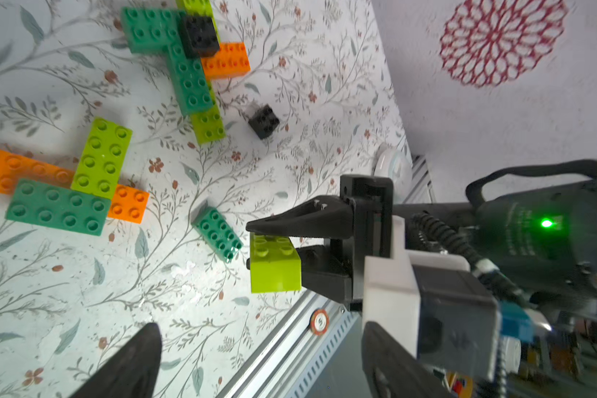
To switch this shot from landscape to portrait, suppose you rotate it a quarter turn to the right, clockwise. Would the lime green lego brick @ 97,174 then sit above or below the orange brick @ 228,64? above
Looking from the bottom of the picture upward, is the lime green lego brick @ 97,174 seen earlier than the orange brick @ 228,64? yes
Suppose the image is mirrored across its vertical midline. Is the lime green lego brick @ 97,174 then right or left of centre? right
